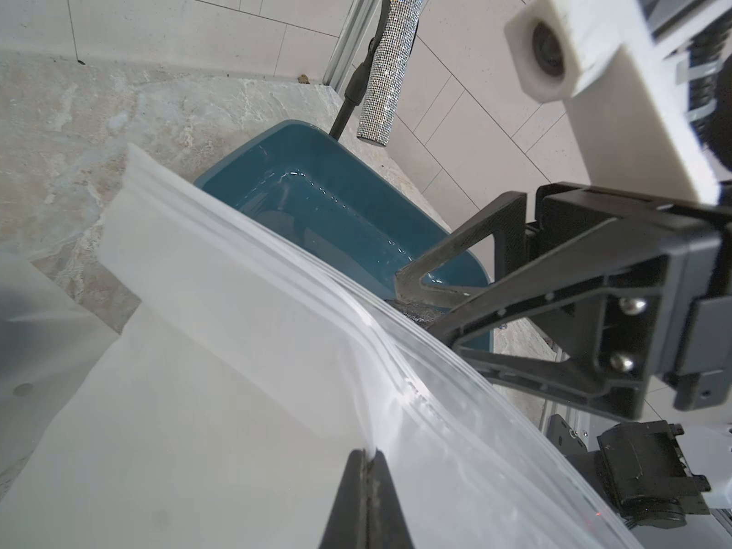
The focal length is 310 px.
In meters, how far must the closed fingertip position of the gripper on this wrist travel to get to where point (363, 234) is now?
0.373

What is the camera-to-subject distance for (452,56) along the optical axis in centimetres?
57.2

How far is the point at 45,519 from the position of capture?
169mm

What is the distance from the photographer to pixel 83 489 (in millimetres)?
182

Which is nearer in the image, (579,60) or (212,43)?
(579,60)

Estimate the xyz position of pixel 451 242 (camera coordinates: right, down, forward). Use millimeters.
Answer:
(47, -16, 171)

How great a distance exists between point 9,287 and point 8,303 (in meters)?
0.011

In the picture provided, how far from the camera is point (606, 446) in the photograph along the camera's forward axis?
0.346 m

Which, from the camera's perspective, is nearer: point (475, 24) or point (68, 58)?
point (68, 58)

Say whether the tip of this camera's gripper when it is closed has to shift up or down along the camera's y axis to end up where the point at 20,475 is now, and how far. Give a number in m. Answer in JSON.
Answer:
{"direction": "down", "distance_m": 0.054}

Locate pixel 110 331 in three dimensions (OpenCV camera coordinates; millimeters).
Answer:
(-194, 41, 234)

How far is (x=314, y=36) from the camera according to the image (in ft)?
1.914

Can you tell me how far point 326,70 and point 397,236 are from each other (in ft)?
1.358

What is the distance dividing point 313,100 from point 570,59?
0.567m

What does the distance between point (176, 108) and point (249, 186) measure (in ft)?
0.446

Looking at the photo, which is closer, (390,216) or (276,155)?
(276,155)

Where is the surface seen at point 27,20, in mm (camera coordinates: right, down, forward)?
(-349, -246, 333)

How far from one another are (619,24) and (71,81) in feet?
1.526

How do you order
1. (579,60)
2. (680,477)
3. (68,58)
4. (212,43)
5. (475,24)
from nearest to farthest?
(579,60), (680,477), (68,58), (212,43), (475,24)

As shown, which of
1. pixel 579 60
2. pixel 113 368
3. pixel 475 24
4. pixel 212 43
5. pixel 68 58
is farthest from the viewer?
pixel 475 24

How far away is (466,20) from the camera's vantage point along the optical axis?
543 mm

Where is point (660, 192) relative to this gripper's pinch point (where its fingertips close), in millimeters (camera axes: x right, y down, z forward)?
(108, -83, 21)

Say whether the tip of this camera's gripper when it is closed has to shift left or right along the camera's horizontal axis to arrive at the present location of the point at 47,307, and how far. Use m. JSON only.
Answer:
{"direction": "left", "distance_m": 0.230}

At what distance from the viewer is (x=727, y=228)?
0.320 feet

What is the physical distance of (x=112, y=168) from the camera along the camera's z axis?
0.998ft

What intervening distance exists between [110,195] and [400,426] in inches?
13.03

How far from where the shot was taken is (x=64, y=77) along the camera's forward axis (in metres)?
0.331
